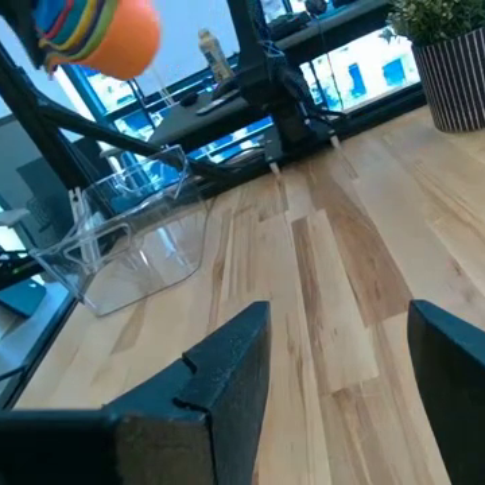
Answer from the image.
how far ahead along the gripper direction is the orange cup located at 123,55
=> 12.0 in
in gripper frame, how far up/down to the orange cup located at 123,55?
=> Up 3.0 in
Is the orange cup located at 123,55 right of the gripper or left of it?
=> Left
